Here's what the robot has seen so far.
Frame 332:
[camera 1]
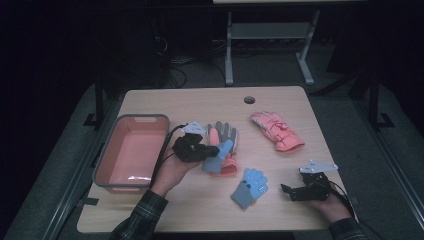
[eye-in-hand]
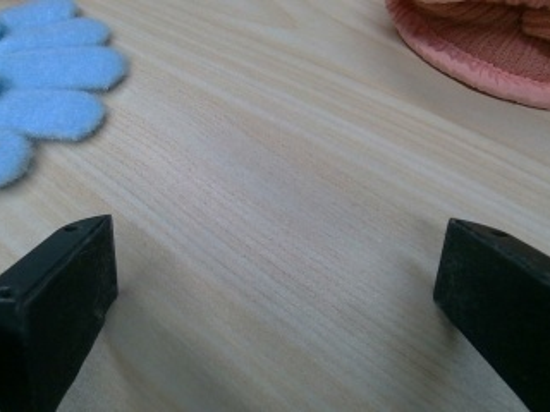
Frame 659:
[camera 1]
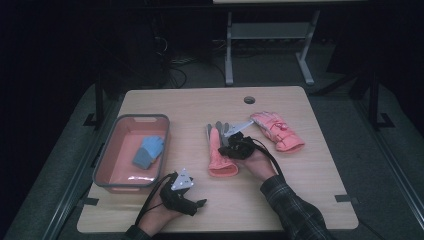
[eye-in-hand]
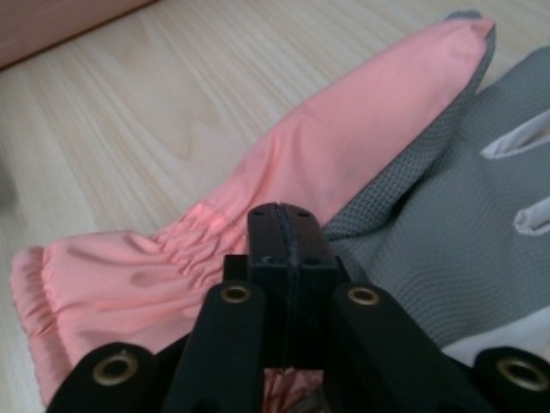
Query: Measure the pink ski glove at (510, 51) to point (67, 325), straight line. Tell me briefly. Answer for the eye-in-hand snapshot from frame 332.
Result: roughly 15.9 centimetres
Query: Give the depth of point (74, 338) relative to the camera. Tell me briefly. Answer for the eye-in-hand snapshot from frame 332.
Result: I'd estimate 6.4 centimetres.
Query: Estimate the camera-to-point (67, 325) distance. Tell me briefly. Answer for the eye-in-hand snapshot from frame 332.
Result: Point (67, 325) sits about 6.2 centimetres away.
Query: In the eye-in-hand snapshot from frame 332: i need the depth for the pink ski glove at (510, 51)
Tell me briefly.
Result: Looks like 13.8 centimetres.
